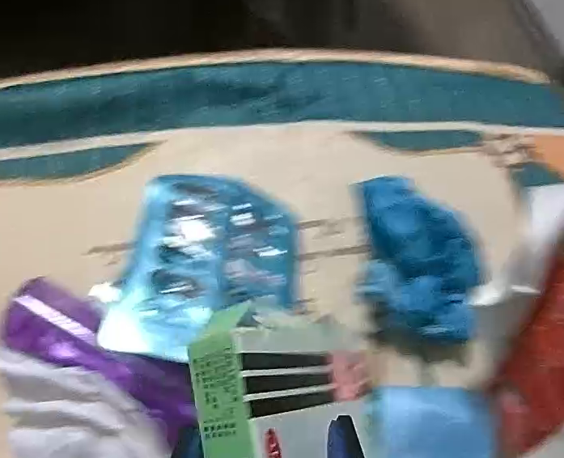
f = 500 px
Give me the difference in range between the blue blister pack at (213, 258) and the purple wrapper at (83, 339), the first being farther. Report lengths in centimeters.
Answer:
3.5 cm, approximately.
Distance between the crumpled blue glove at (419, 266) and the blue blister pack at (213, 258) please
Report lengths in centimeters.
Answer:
That's roughly 8.2 cm.
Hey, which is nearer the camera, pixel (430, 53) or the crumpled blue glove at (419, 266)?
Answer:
The crumpled blue glove at (419, 266), I think.
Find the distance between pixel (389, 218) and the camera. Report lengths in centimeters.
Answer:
It's 18.9 cm away.
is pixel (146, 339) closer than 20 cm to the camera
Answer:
Yes.
